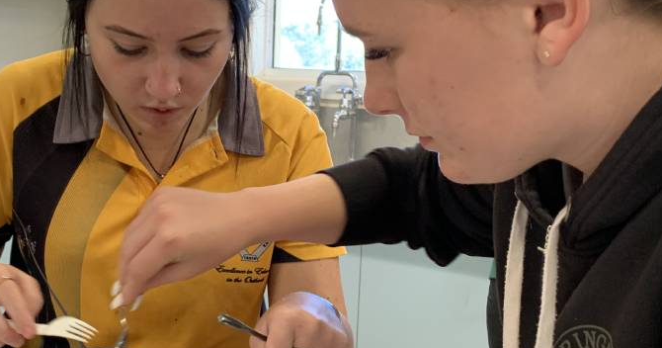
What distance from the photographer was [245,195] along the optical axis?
1.01 m

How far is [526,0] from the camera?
597 millimetres

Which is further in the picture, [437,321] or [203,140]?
[437,321]

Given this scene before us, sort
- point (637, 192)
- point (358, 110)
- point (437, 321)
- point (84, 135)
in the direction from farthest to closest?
point (358, 110), point (437, 321), point (84, 135), point (637, 192)

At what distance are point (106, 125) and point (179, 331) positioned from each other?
361 mm

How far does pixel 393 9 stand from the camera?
0.64 m

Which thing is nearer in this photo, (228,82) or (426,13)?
(426,13)

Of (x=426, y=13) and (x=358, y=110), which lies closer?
(x=426, y=13)

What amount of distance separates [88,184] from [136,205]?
0.09m

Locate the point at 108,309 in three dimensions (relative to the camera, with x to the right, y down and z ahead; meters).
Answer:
(-0.36, 0.22, 1.24)

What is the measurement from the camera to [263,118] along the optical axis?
134 centimetres

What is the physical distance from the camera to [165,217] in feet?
3.13

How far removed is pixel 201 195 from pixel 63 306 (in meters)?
0.41

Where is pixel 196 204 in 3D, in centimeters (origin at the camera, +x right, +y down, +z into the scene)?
(-17, 4, 97)

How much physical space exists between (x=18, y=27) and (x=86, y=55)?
236cm

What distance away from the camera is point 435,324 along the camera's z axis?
2211 millimetres

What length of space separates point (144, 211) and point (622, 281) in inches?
23.7

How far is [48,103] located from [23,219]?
20 cm

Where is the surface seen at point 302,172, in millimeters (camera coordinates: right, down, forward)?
(-50, -3, 1351)

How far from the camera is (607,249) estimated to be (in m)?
0.63

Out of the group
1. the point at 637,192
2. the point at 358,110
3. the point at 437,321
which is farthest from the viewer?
the point at 358,110

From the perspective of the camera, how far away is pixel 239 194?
101 cm

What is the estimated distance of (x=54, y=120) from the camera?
1.27 meters
